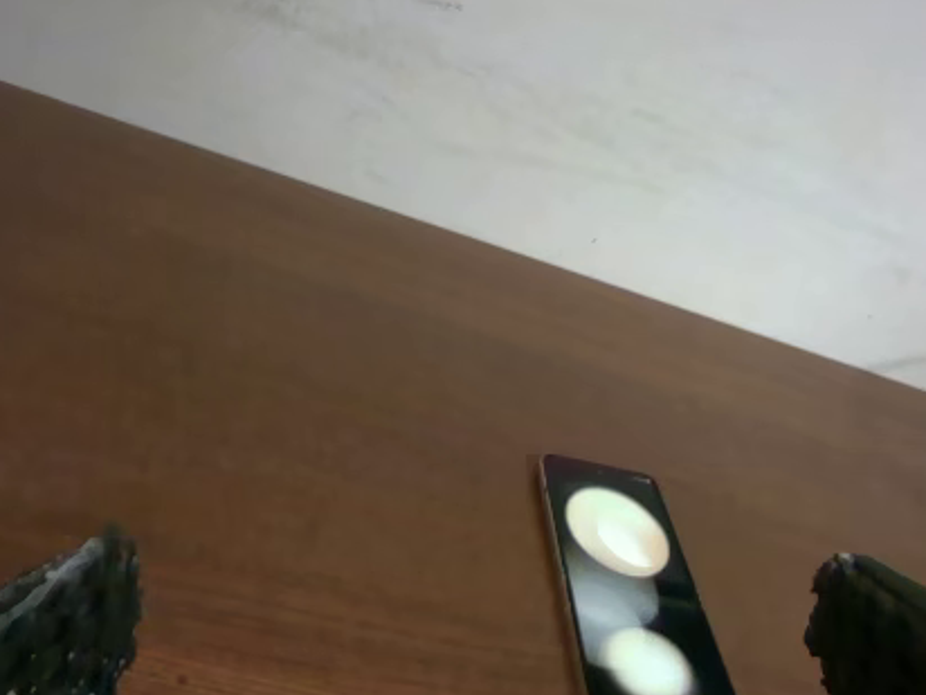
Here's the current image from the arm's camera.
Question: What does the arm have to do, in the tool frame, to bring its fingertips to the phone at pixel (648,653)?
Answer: Right 68 mm / down 190 mm / forward 149 mm.

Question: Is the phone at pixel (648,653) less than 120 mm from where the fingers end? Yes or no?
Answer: No.

